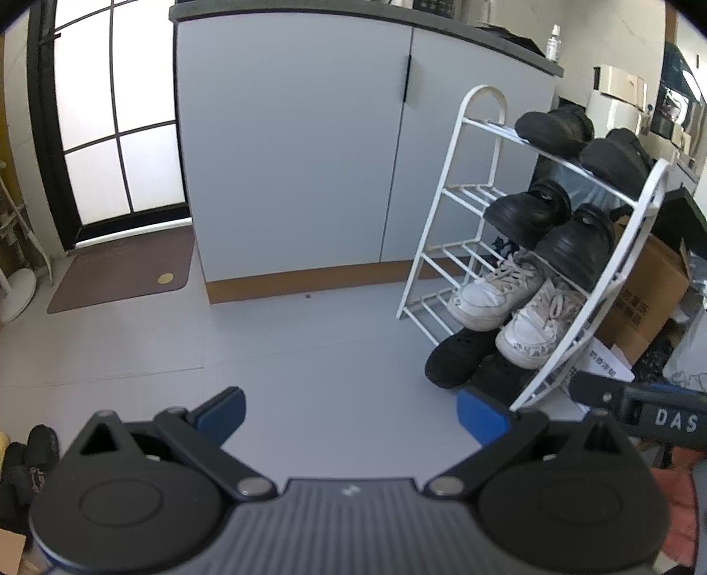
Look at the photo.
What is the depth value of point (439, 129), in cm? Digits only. 68.8
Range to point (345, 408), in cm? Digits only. 67.7
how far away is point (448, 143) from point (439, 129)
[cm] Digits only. 4.7
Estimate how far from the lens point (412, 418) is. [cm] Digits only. 66.9
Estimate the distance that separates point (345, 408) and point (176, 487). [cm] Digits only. 64.5
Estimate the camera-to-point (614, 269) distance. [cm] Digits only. 37.3
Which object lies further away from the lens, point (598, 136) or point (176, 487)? point (598, 136)
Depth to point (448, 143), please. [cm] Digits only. 71.9
